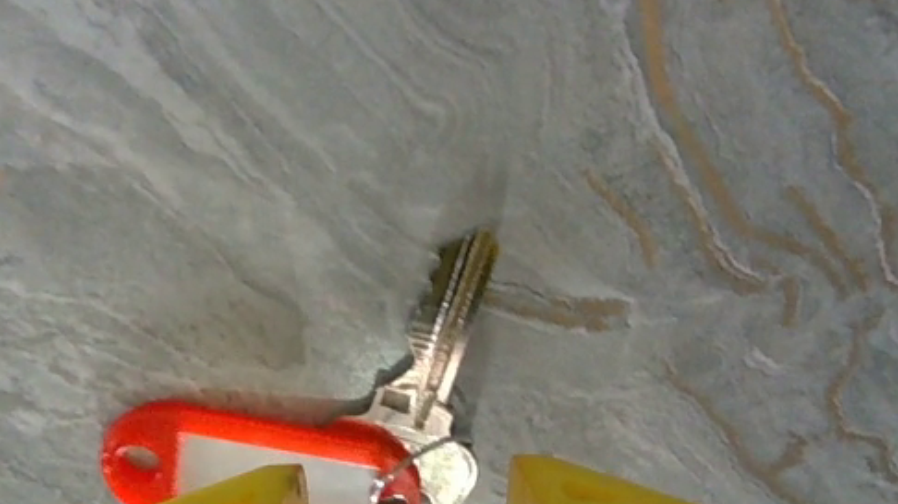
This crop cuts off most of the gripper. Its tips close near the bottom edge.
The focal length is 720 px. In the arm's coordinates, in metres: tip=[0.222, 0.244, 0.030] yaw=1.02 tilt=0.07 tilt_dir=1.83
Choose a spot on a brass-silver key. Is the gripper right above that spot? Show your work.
Brass-silver key: pixel (412, 407)
Where the gripper would land: (402, 417)
Error right in the image ≈ 0.002 m
Error up in the image ≈ 0.002 m
Image right, in the arm's axes = (cos(yaw), sin(yaw)) = (cos(1.02), sin(1.02)) = (0.523, 0.852)
Image up, in the arm's axes = (-sin(yaw), cos(yaw)) = (-0.852, 0.523)
Move = error right × image right + error up × image up = 0.002 × (0.523, 0.852) + 0.002 × (-0.852, 0.523) = (-0.001, 0.003) m
Target = tip + move = (0.222, 0.244) + (-0.001, 0.003) = (0.221, 0.247) m
Distance to move = √((-0.001)² + 0.003²) = 0.003 m
Lined up (within 0.02 m)? 0.003 < 0.02, so yes
